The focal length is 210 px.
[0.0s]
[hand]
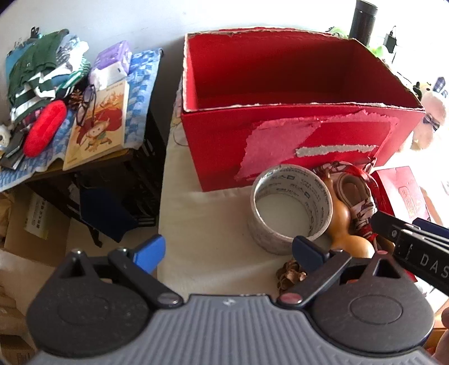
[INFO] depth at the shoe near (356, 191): 22.0 cm
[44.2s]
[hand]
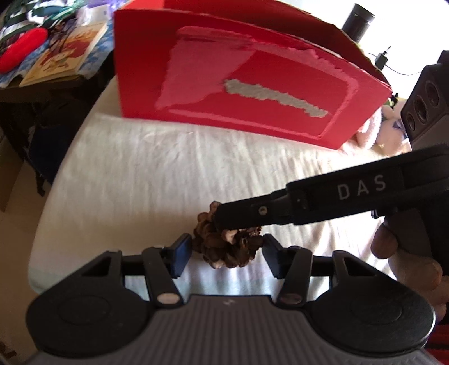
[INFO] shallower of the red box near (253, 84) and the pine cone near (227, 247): the pine cone
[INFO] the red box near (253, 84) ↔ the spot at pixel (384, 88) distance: 15.1 cm
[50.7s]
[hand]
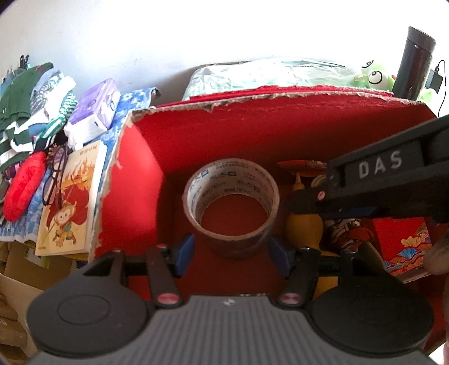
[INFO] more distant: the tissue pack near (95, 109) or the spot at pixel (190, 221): the tissue pack near (95, 109)
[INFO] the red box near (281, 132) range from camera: 17.3 cm
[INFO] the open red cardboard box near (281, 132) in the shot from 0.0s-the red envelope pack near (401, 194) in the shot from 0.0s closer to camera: the open red cardboard box
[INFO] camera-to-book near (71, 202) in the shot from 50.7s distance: 26.1 cm
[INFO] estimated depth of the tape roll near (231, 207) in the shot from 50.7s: 23.2 cm
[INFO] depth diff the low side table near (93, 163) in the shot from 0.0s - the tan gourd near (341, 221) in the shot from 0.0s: 11.8 cm
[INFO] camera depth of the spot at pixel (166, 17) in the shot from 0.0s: 47.6 cm
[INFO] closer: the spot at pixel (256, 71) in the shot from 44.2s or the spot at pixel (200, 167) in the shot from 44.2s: the spot at pixel (256, 71) in the shot from 44.2s
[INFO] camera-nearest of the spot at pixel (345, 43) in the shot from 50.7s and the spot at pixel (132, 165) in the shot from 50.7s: the spot at pixel (132, 165) in the shot from 50.7s
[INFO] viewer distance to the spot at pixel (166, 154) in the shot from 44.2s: 19.8 cm
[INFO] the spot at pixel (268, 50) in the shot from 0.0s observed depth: 27.2 cm
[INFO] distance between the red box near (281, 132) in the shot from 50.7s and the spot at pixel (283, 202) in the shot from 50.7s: 8.0 cm
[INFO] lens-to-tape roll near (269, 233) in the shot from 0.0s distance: 18.0 cm
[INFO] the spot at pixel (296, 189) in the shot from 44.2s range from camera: 8.0 cm
